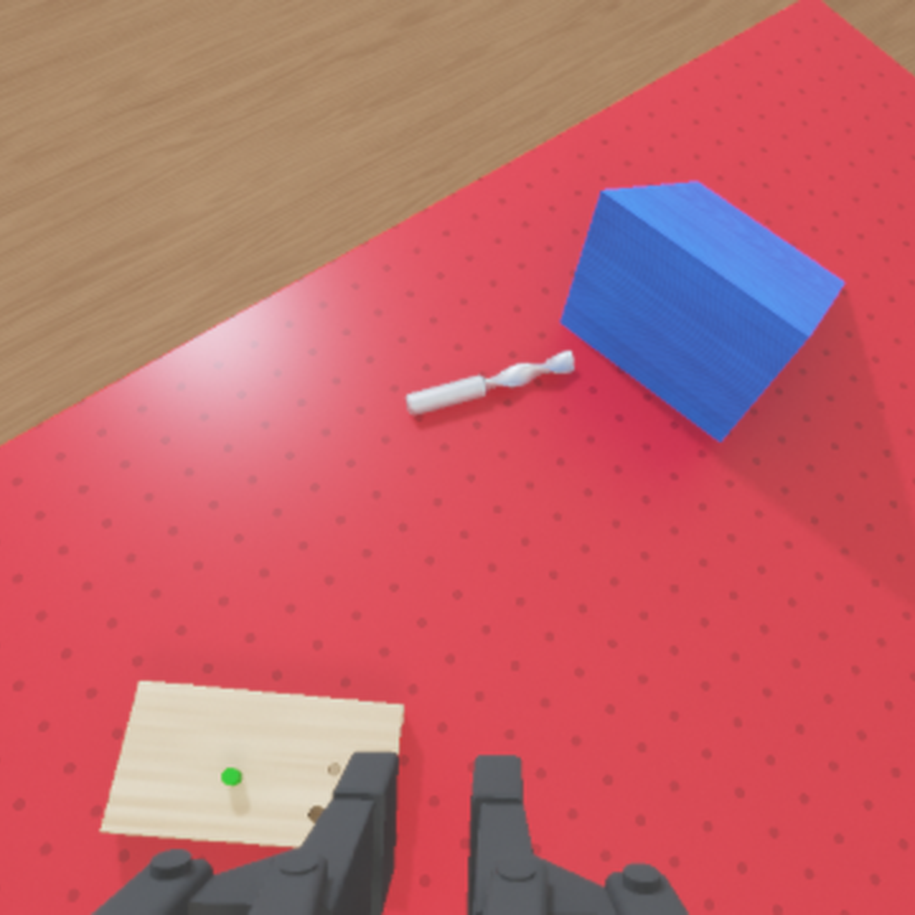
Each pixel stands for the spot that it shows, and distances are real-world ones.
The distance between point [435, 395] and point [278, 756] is 0.166 m.
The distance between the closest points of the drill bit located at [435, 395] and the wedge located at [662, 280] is 0.015 m.
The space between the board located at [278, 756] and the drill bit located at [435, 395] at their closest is 0.130 m.
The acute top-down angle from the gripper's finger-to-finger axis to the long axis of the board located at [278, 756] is 3°.
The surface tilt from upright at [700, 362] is 0°.
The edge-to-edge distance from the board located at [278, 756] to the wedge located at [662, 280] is 0.191 m.
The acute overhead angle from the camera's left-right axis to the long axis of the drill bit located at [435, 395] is 19°.
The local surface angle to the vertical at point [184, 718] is 90°.
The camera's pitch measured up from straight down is 24°.
